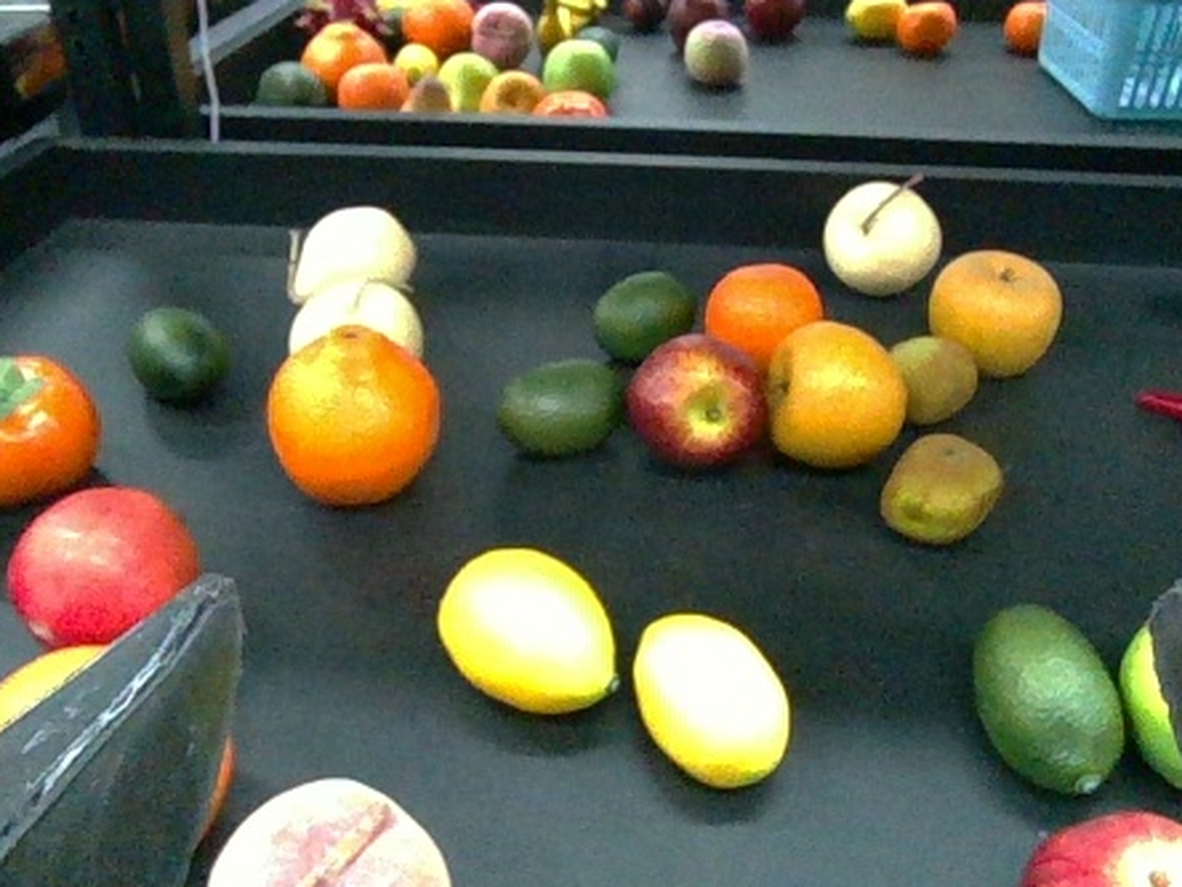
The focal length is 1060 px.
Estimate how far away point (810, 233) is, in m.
0.918
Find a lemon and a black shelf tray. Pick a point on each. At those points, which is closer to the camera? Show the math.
Lemon: at (523, 621), depth ≈ 48.6 cm
Black shelf tray: at (853, 880), depth ≈ 42.1 cm
Depths: 42.1 < 48.6
Closer: black shelf tray
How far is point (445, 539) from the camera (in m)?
0.607
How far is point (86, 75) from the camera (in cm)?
103.5
